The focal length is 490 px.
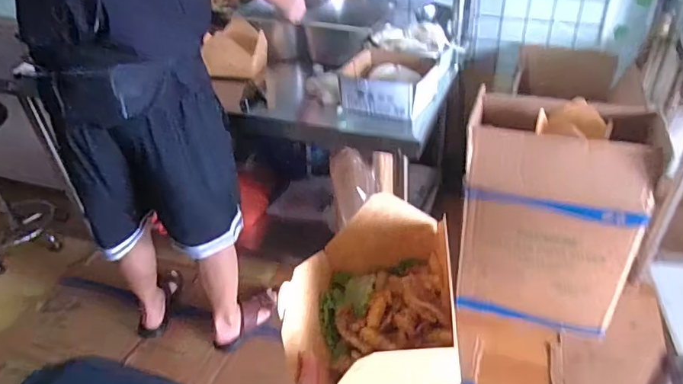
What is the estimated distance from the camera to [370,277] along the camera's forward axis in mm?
568

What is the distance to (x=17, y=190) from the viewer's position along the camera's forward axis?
1.992 metres

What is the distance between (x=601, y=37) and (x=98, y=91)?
5.857ft

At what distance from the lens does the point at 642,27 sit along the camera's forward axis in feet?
5.689

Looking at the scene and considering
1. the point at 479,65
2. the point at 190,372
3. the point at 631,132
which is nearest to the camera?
the point at 631,132

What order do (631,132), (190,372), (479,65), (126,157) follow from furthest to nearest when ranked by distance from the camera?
1. (479,65)
2. (190,372)
3. (631,132)
4. (126,157)

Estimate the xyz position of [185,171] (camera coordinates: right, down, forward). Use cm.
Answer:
(-36.6, -4.8, 118.7)

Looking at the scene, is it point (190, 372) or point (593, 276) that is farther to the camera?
point (190, 372)

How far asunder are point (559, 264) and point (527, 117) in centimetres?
45.9

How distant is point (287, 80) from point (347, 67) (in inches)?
16.80

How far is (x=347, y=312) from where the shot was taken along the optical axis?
554mm

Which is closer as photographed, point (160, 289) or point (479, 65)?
point (160, 289)

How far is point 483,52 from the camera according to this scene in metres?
2.068

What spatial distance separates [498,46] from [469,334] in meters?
1.206

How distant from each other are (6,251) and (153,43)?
56.43 inches

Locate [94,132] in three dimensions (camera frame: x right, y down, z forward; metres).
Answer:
(-0.522, -0.127, 1.084)

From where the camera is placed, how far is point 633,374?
1360 millimetres

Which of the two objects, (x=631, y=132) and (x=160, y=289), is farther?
(x=160, y=289)

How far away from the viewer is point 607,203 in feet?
4.164

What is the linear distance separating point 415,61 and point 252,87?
46.1cm

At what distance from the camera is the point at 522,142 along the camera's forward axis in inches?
50.96

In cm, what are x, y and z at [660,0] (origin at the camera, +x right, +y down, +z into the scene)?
(114.1, -68.6, 164.8)

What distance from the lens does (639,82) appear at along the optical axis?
5.979 feet
